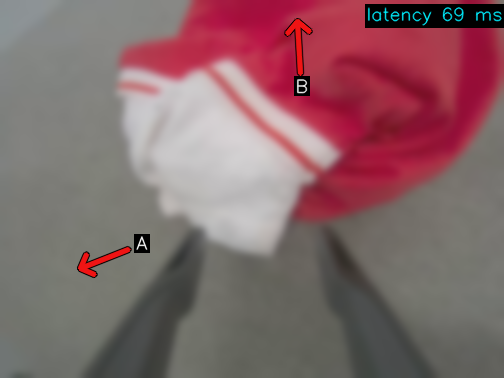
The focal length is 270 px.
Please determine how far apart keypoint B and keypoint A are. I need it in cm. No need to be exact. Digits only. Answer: 19
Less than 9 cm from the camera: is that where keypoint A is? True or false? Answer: False
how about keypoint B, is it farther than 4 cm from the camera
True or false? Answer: True
